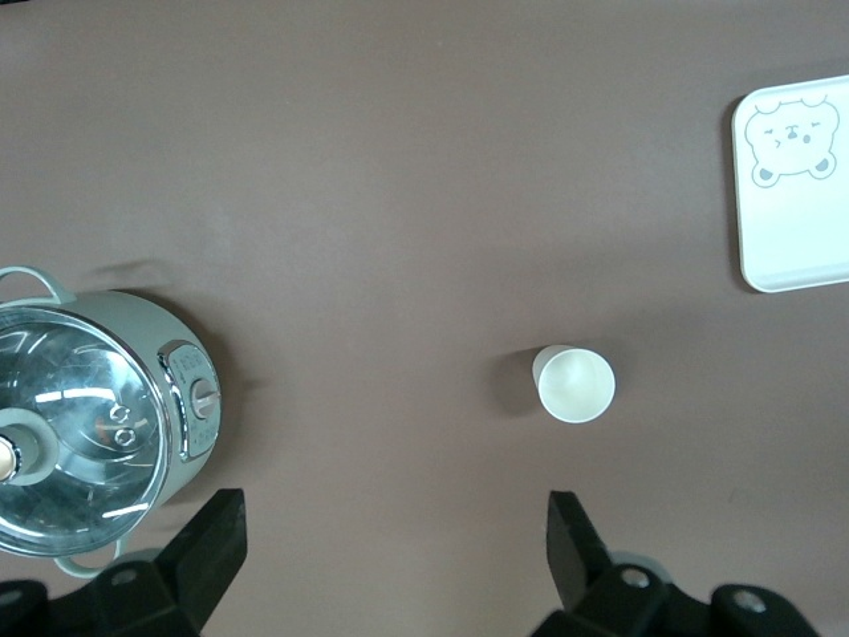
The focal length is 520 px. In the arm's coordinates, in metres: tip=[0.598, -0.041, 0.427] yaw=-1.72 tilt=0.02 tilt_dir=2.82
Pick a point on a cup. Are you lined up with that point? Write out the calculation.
Cup: at (576, 381)
Where the gripper would land: (421, 338)
Error right in the image ≈ 0.162 m
Error up in the image ≈ -0.039 m
Image right, in the arm's axes = (cos(yaw), sin(yaw)) = (cos(-1.72), sin(-1.72)) = (-0.149, -0.989)
Image up, in the arm's axes = (-sin(yaw), cos(yaw)) = (0.989, -0.149)
Move = error right * image right + error up * image up = 0.162 * (-0.149, -0.989) + (-0.039) * (0.989, -0.149) = (-0.063, -0.154) m
Goal = tip + move = (0.598, -0.041) + (-0.063, -0.154) = (0.535, -0.195) m
Length of the move = sqrt((-0.063)^2 + (-0.154)^2) = 0.166 m
Lined up (within 0.02 m)? 0.166 >= 0.02, so no
